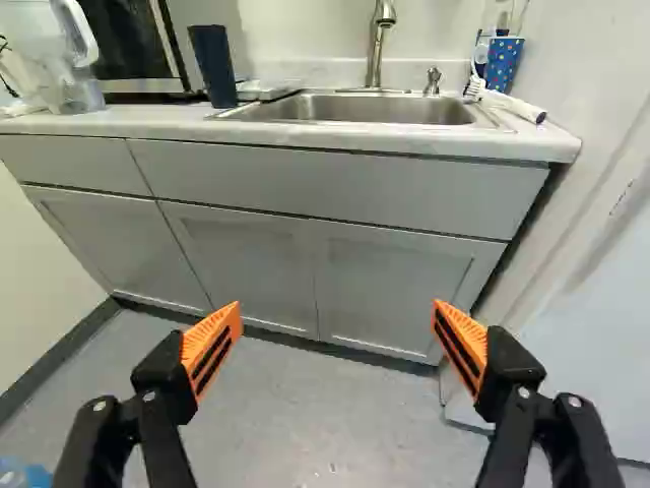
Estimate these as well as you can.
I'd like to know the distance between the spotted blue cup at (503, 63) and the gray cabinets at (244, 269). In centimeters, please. 97.0 centimeters.
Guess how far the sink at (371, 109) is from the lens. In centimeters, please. 82.4 centimeters.
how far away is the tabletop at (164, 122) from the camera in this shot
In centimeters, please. 53.9 centimeters.
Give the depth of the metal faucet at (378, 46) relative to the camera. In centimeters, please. 72.1 centimeters.
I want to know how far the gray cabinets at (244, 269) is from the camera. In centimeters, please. 79.4 centimeters.
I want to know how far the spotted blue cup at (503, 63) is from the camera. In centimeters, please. 65.8 centimeters.
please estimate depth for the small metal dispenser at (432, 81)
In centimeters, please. 77.2 centimeters.
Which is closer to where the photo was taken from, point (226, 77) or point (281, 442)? Point (226, 77).
